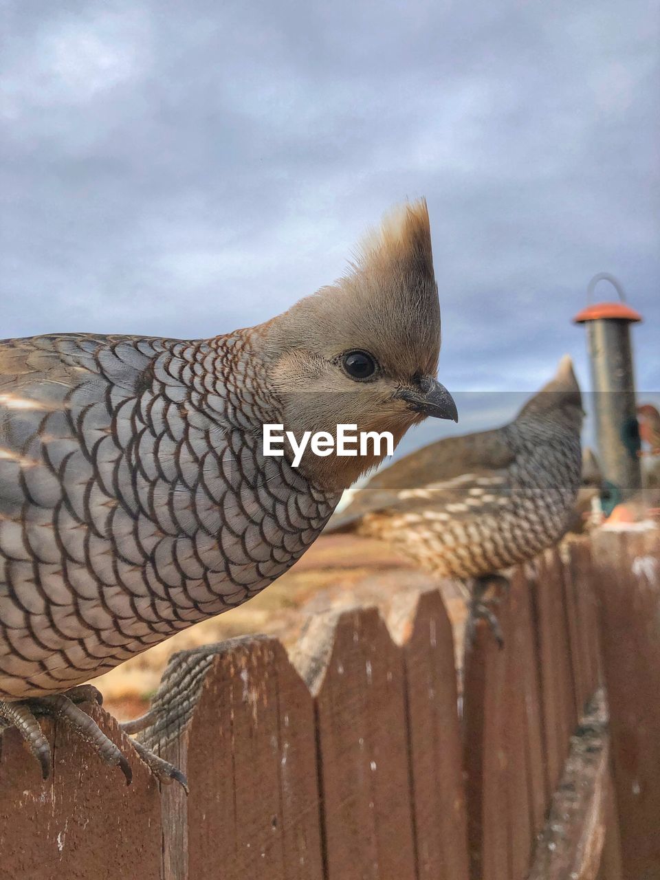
Is the red feeder lid at (606, 307)'s width under 0.1 m? Return a boolean.
True
